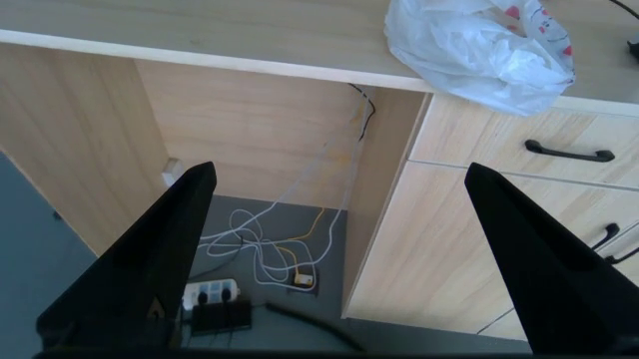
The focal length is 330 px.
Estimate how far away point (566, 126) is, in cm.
46.1
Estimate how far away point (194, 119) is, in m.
1.11
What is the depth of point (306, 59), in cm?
44.4
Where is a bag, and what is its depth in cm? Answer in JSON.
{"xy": [483, 50], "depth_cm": 36.2}
